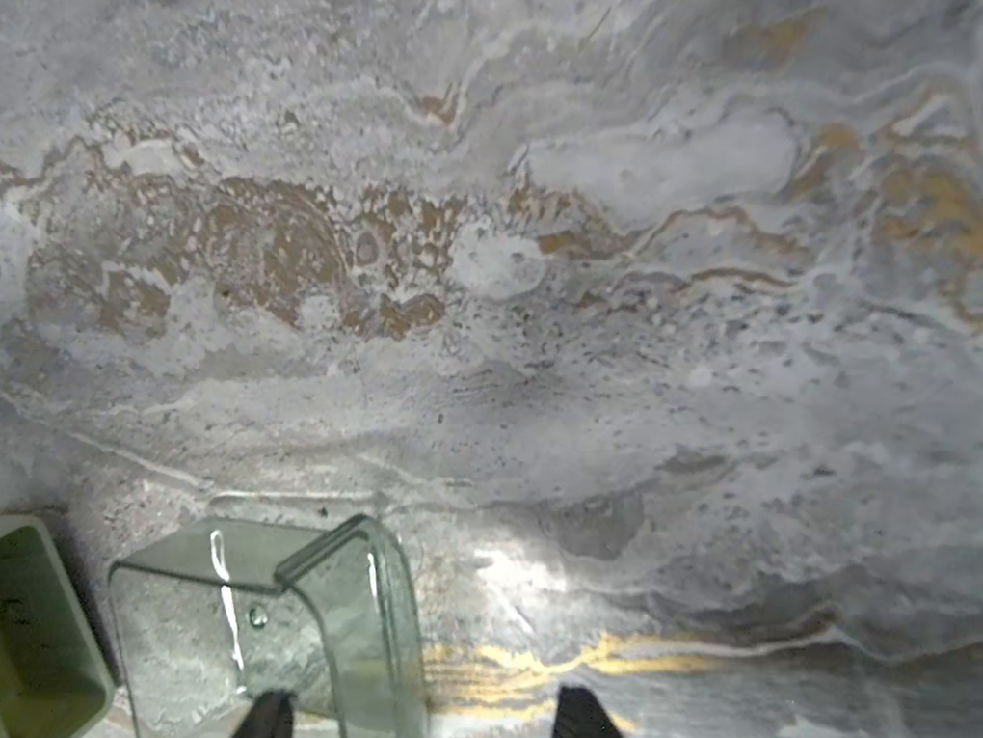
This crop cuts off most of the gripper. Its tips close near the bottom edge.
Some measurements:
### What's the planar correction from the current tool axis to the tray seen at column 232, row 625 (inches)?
Shift 1.9 inches to the left and 1.4 inches down.

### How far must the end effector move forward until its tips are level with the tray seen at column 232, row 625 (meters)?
Roughly 0.051 meters ahead of the tips.

